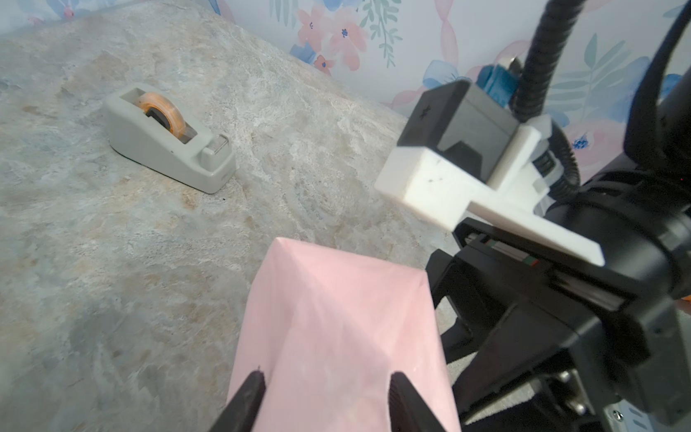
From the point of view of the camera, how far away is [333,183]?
371mm

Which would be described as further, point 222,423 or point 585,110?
point 585,110

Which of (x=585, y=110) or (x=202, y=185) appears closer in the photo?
(x=202, y=185)

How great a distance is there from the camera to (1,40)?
0.31 metres

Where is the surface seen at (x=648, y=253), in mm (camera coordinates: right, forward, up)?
(129, 125, -15)

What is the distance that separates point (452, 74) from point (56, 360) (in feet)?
2.10

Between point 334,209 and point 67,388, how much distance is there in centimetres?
26.6

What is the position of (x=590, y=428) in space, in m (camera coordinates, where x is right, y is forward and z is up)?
(0.103, 0.120, -0.084)

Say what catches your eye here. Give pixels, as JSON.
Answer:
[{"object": "pink paper", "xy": [339, 307]}]

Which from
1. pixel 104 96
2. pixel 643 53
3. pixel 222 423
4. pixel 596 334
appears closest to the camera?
pixel 222 423

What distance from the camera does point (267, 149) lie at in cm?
36.3

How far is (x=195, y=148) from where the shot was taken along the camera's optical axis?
0.907ft

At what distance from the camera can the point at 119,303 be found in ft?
0.66

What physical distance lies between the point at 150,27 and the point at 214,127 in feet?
0.75

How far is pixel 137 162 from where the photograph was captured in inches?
10.97

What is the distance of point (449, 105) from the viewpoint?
9.6 centimetres

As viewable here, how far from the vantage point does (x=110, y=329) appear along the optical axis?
7.52 inches

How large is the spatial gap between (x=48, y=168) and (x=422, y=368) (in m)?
0.34
